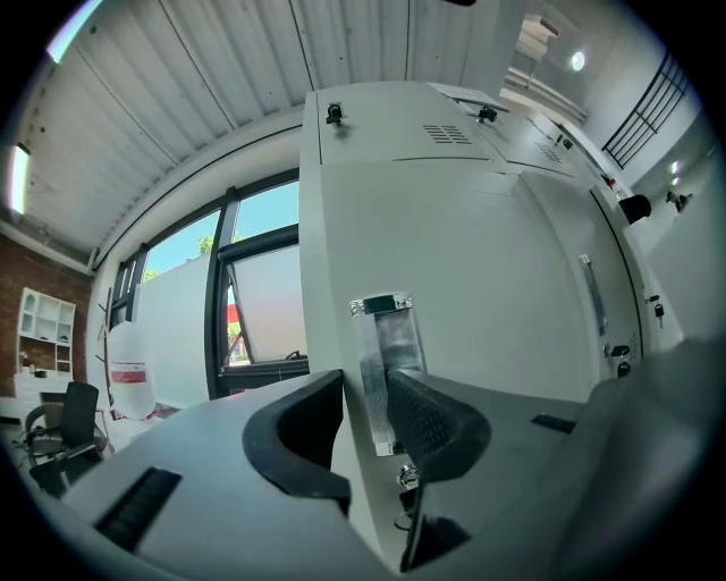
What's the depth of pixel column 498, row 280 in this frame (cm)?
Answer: approximately 13.1 centimetres
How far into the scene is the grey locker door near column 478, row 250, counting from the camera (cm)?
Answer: approximately 13.7 centimetres
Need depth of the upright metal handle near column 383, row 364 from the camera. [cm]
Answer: approximately 11.9 centimetres
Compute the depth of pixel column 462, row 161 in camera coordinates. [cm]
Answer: approximately 19.0 centimetres
